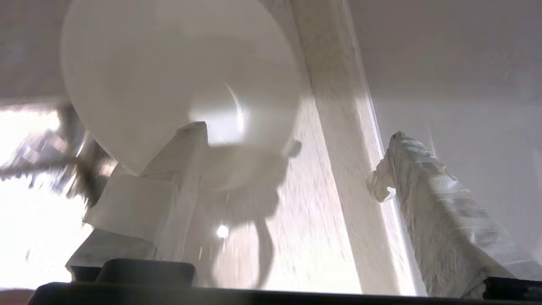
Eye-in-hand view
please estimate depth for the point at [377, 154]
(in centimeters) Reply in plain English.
The point at [377, 154] appears at a camera distance of 22.8 centimeters.

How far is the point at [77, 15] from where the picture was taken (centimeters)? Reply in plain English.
Along the camera's viewing axis, the point at [77, 15] is 14.3 centimeters out.

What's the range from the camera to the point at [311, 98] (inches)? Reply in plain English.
Measured from the camera, the point at [311, 98] is 9.9 inches away.

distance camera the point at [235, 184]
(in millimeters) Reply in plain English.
The distance from the camera to the point at [235, 184] is 204 millimeters.

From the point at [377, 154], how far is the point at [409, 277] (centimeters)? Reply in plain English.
A straight line from the point at [377, 154] to the point at [409, 277] would be 10.9 centimeters long.

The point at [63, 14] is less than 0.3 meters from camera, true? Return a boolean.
True

